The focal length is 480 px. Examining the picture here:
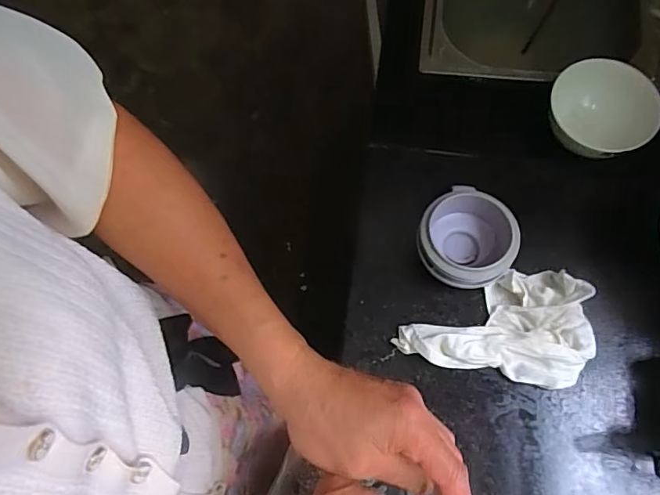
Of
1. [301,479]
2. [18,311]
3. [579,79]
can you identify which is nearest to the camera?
[18,311]

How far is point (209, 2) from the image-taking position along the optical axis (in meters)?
1.688

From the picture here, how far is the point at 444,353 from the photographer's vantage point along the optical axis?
1.827 feet

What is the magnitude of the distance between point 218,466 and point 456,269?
1.048 feet

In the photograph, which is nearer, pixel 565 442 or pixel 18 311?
pixel 18 311

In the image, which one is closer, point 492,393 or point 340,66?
point 492,393

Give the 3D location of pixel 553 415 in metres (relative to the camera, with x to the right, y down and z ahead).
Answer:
(0.252, 0.189, 0.534)

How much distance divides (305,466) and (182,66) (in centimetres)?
163.3

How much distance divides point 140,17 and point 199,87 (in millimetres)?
429

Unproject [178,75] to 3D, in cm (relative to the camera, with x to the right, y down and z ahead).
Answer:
(-53.2, -60.4, 171.8)

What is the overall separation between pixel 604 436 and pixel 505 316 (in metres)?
0.165

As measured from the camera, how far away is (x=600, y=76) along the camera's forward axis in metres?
0.612

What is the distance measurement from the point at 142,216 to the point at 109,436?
133 mm

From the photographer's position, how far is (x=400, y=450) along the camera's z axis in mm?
286

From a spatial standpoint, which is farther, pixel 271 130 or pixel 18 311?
pixel 271 130

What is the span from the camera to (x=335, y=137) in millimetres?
1553

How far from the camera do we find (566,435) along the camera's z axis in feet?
1.734

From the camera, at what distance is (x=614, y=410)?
531 millimetres

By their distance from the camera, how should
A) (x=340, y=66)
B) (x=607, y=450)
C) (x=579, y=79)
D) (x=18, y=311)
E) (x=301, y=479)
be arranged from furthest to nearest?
1. (x=340, y=66)
2. (x=579, y=79)
3. (x=607, y=450)
4. (x=301, y=479)
5. (x=18, y=311)

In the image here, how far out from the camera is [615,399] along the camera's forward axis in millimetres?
534

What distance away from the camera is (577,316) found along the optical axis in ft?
1.783

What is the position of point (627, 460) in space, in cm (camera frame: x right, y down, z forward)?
(32.5, 23.2, 51.5)

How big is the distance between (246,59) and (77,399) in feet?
5.072
